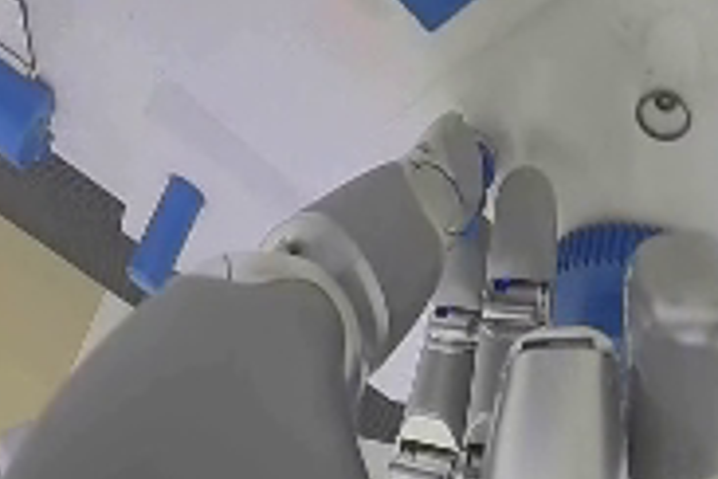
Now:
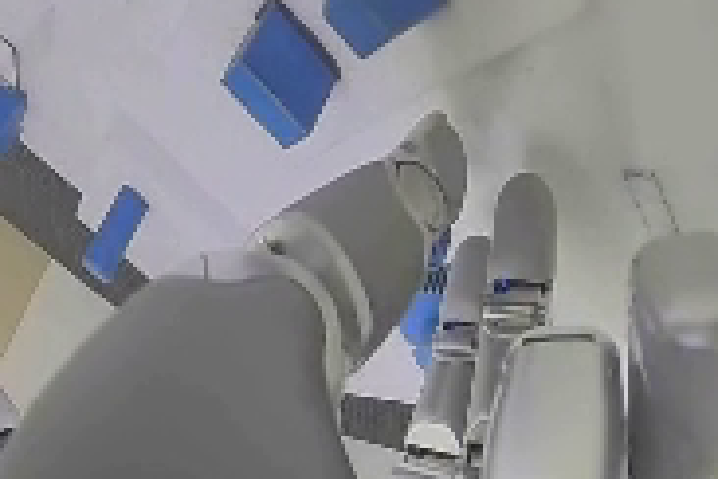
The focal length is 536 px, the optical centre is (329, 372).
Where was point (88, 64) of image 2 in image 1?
[118, 19]
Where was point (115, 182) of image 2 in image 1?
[161, 174]
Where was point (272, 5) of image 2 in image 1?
out of view
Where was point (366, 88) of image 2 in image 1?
out of view
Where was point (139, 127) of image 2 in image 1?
[187, 95]
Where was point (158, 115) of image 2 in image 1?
[212, 70]
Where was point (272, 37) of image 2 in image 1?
out of view
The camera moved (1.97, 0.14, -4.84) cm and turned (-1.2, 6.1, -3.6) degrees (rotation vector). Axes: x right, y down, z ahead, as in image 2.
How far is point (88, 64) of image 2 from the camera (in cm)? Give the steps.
Same point in image 1: (118, 19)
Lens distortion: too large to triangulate
Depth ~ 18.4 cm
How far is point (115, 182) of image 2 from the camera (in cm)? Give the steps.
Same point in image 1: (161, 174)
Lens distortion: too large to triangulate
Depth ~ 24.1 cm
